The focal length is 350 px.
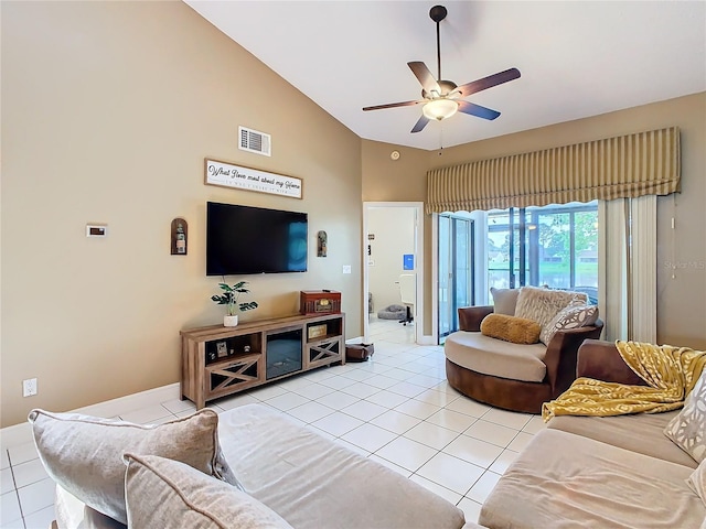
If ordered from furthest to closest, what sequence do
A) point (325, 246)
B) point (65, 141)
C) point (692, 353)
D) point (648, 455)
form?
point (325, 246), point (65, 141), point (692, 353), point (648, 455)

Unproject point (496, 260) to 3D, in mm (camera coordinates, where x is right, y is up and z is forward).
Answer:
(2220, 60, 5469)

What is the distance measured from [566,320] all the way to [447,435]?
147 centimetres

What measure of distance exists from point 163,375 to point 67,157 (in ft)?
6.51

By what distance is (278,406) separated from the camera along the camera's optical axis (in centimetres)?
321

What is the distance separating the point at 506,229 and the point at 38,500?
5.56 m

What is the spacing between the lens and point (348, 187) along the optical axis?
503 cm

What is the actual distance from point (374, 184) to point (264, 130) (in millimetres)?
1840

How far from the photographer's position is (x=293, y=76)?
162 inches

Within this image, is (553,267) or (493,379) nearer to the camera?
(493,379)

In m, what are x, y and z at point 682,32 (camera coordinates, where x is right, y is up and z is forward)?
(2.56, 1.81, 2.76)

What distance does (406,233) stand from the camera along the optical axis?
25.1 ft

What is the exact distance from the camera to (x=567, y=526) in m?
1.14

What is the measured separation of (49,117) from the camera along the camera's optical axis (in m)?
2.63

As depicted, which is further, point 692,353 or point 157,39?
point 157,39

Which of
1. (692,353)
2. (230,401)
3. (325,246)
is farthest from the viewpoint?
(325,246)

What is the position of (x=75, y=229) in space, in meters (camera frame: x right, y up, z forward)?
(-2.17, 0.27, 2.77)

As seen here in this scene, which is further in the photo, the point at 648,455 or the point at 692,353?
the point at 692,353

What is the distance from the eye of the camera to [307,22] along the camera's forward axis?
3246 mm

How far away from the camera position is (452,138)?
4855mm

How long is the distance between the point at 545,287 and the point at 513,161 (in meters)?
1.61

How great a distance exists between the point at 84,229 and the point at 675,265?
538cm

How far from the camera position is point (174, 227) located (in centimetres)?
331
